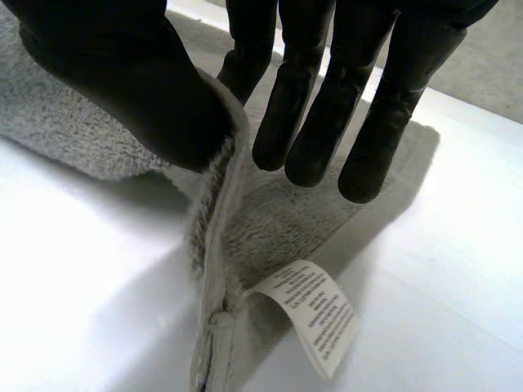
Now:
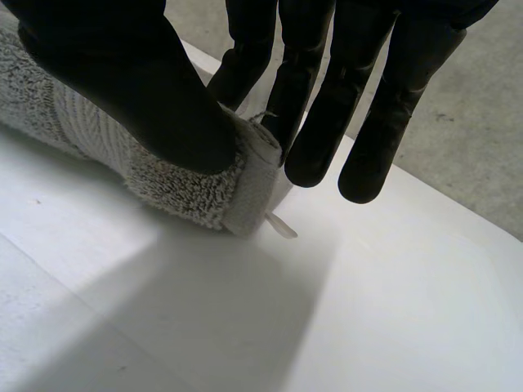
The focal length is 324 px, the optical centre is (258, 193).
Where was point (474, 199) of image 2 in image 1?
out of view
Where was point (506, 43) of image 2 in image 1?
out of view
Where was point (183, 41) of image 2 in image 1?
hidden
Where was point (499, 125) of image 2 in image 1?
out of view
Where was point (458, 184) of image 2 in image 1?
out of view
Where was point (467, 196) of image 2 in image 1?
out of view
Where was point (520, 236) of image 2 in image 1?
out of view
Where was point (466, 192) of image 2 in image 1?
out of view
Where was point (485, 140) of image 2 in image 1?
out of view
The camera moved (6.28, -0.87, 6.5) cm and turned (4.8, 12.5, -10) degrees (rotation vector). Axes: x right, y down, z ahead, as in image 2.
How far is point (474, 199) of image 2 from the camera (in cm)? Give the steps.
In image 1: out of view, so can't triangulate
Estimated depth ≈ 55.0 cm
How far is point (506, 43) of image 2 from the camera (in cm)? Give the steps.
In image 1: out of view, so can't triangulate
Estimated depth ≈ 46.8 cm
